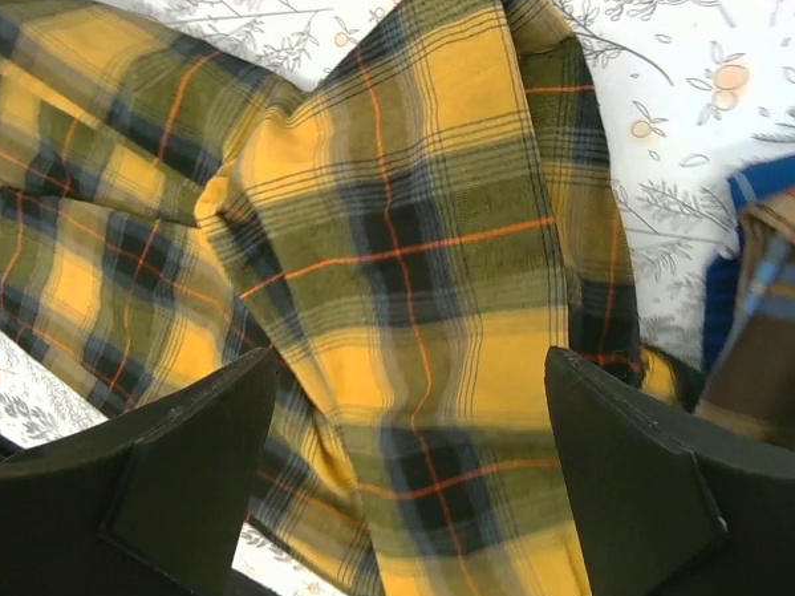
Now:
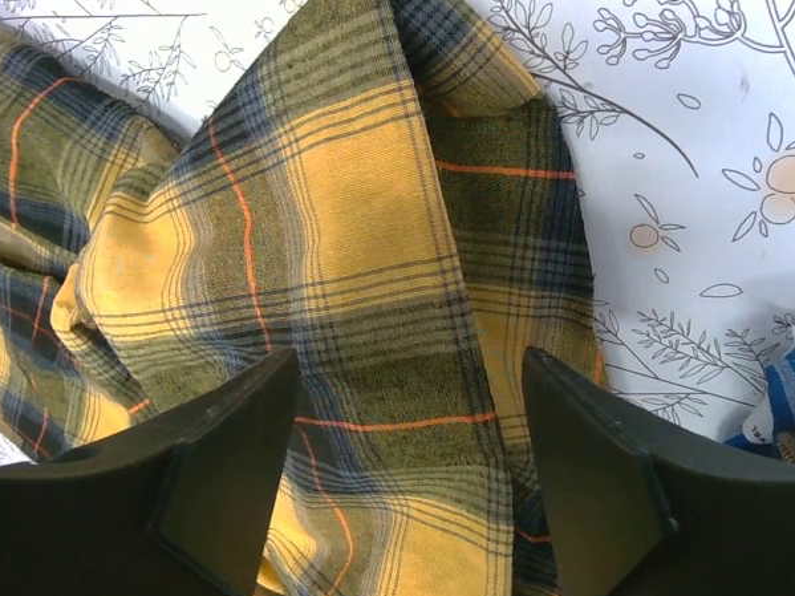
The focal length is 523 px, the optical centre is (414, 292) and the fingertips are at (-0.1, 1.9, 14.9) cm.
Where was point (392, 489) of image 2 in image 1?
[471, 309]
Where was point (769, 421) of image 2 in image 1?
[736, 243]
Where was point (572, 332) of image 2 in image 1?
[597, 194]
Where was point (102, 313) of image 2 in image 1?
[259, 183]
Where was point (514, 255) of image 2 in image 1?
[556, 139]
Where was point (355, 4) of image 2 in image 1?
out of view
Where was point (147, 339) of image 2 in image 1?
[295, 195]
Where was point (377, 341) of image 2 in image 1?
[475, 170]
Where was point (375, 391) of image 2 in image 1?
[471, 208]
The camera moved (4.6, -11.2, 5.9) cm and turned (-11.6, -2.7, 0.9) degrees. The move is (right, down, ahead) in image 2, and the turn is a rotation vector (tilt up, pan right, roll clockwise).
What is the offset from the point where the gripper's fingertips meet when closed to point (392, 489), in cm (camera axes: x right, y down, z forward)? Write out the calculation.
Same point in image 1: (471, 309)
Lens distortion: small
Without the rotation = (471, 309) rotated by (11.6, 2.7, -0.9) degrees = (497, 201)
Parallax in y = 201 - 489 = -288 px
Pixels from centre = 201 - 292 = -91 px
Depth = (focal length * move down - pixels from centre * move ahead) / parallax = (523 * (-11.2) - (-91) * 5.9) / (-288) = (-5857.6 - (-536.9)) / (-288) = -5320.7 / (-288) = 18.5 cm
Right of the camera = (x - centre x) * depth / focal length = (392 - 414) * 18.5 / 523 = -0.8 cm
Down from the camera = (y - centre y) * depth / focal length = (489 - 292) * 18.5 / 523 = 7.0 cm
Offset = (right, down, depth) - fingertips = (-0.8, 7.0, 18.5) - (-0.1, 1.9, 14.9) = (-0.7, 5.1, 3.6) cm
Would the fingertips close on that exact spot? no
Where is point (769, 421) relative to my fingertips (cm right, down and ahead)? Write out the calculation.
Same point in image 1: (736, 243)
Lens distortion: small
Without the rotation = (736, 243) rotated by (11.6, 2.7, -0.9) degrees = (784, 123)
Parallax in y = 123 - 421 = -298 px
Pixels from centre = 123 - 292 = -169 px
Depth = (focal length * move down - pixels from centre * move ahead) / parallax = (523 * (-11.2) - (-169) * 5.9) / (-298) = (-5857.6 - (-997.1)) / (-298) = -4860.5 / (-298) = 16.3 cm
Right of the camera ~ 11.2 cm
Down from the camera ~ 4.1 cm
Offset = (right, down, depth) - fingertips = (11.2, 4.1, 16.3) - (-0.1, 1.9, 14.9) = (11.3, 2.2, 1.4) cm
Would the fingertips close on that exact spot? no
